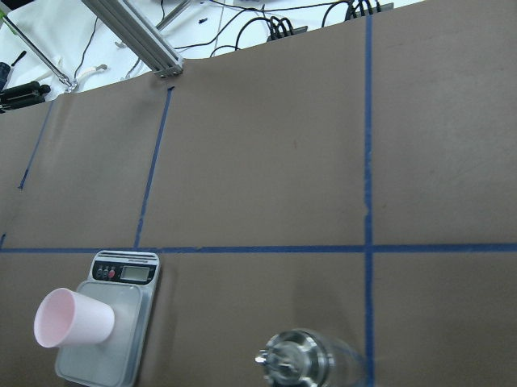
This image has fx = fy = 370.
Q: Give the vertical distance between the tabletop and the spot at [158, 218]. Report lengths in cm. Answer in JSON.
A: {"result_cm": 0.0}
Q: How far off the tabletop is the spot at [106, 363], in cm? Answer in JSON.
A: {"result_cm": 3.3}
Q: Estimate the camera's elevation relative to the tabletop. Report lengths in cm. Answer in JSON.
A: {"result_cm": 47.7}
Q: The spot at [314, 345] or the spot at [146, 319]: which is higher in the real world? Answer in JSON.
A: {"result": "spot at [314, 345]"}
